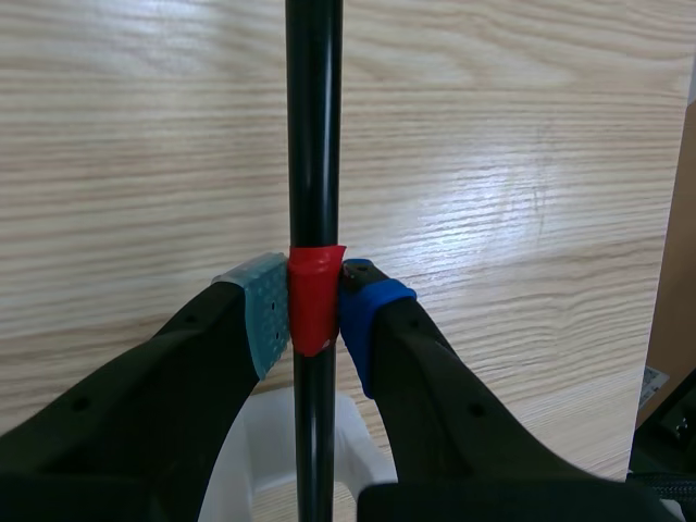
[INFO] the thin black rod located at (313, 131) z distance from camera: 9 cm.
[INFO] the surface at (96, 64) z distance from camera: 13 cm.
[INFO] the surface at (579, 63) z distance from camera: 20 cm.
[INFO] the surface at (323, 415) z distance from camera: 12 cm.
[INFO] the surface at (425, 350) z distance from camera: 7 cm.
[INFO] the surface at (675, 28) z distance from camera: 23 cm.
